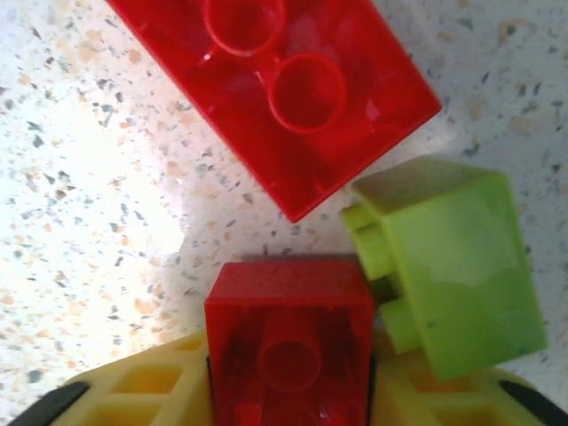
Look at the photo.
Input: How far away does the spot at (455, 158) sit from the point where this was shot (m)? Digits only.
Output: 0.080
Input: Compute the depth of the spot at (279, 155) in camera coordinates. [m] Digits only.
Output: 0.060
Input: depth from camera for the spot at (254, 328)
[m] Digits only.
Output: 0.071
